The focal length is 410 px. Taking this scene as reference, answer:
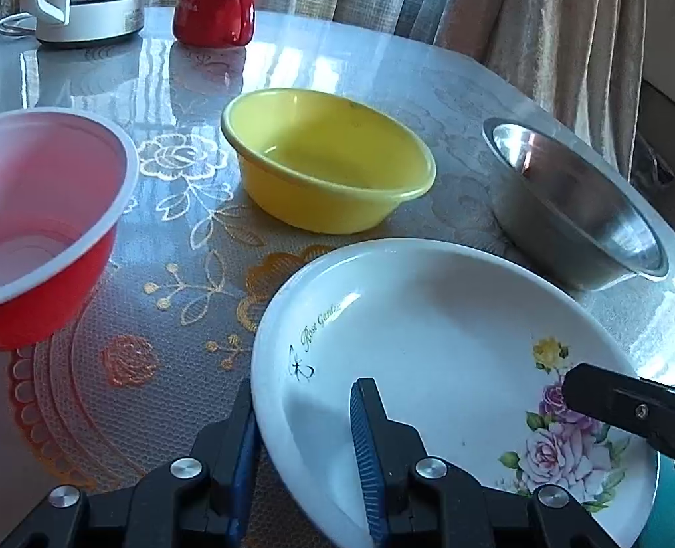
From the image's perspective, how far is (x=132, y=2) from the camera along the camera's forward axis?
32.9 cm

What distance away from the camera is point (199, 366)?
140mm

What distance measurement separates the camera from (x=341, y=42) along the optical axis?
1.765 feet

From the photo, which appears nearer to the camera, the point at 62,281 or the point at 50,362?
the point at 62,281

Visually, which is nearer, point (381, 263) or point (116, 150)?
point (116, 150)

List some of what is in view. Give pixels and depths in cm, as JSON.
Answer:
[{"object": "steel bowl", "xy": [576, 210], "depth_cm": 30.1}, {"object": "yellow bowl", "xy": [327, 164], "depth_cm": 25.2}, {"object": "red mug", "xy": [214, 8], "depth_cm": 33.9}]

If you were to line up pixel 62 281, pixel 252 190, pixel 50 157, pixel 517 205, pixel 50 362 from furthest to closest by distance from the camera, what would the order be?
pixel 517 205
pixel 252 190
pixel 50 157
pixel 50 362
pixel 62 281

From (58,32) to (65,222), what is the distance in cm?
31.8

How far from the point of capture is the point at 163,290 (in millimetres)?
158

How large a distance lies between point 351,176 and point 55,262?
192 millimetres

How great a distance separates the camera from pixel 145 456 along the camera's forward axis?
11.1 cm

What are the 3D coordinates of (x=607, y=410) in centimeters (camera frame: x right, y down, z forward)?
(9.1, 4.4, 10.8)

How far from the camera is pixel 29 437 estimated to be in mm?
99

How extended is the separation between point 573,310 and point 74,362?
0.200 metres

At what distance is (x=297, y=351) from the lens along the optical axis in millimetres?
130

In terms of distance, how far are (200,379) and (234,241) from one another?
7.6 centimetres

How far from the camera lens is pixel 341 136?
251mm

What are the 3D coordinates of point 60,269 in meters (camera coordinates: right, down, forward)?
(-0.071, -0.001, 0.088)
